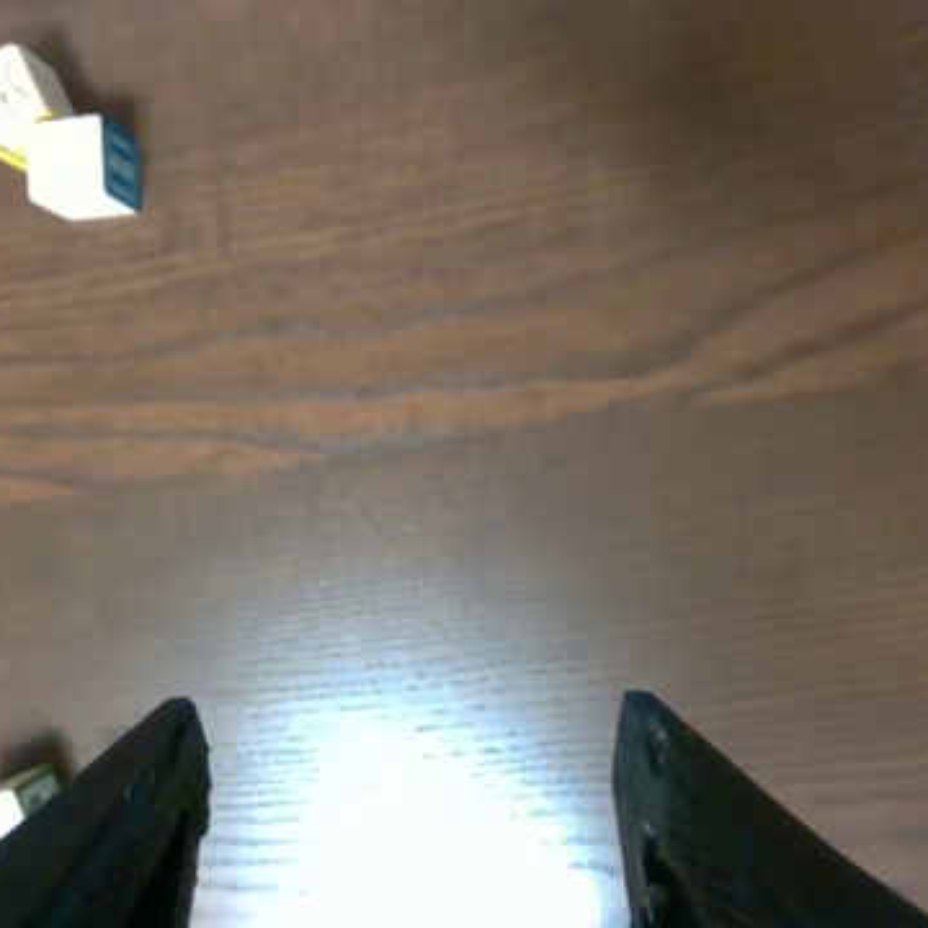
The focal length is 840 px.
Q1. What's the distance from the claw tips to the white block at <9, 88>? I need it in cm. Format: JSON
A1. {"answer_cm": 30.8}

